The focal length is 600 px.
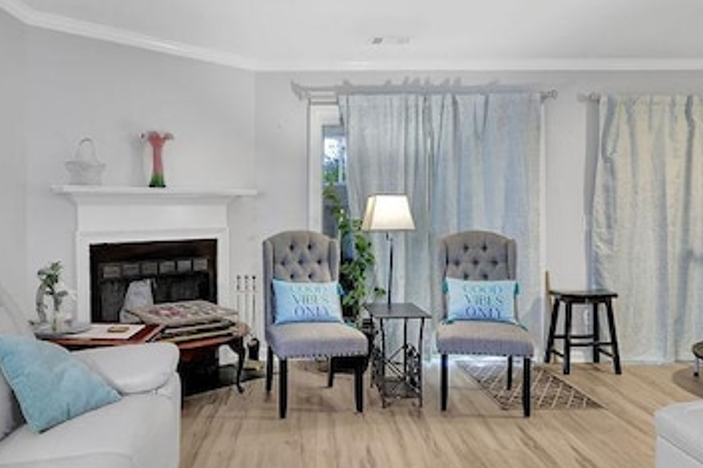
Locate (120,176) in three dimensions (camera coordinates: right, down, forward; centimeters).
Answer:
(-164, -41, 405)

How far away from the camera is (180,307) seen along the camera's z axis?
4042 mm

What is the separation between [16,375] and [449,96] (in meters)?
3.79

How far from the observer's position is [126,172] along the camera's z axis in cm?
408

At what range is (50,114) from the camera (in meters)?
3.72

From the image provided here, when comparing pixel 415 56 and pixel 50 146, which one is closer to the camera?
pixel 50 146

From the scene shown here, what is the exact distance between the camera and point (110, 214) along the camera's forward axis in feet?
12.9

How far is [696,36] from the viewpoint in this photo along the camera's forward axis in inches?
176

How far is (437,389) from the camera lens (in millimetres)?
4359

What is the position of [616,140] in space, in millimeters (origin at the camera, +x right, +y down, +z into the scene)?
(2103, -766, 5029)

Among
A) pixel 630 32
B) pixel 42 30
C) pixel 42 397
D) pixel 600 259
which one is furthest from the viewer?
pixel 600 259

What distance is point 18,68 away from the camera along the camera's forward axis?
3485 millimetres

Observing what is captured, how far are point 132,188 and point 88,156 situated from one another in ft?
1.15

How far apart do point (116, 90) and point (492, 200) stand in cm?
303

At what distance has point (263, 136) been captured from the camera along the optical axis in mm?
4806

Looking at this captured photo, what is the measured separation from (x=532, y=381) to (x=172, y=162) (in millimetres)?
3095

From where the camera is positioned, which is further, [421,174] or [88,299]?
[421,174]

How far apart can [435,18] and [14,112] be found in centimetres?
270

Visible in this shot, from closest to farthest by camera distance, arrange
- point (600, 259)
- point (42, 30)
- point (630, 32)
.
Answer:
point (42, 30), point (630, 32), point (600, 259)

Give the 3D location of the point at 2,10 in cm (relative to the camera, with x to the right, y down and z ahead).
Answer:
(-207, -132, 328)

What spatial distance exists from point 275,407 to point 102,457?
2007mm

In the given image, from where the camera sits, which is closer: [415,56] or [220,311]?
[220,311]

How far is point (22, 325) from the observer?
8.41 ft
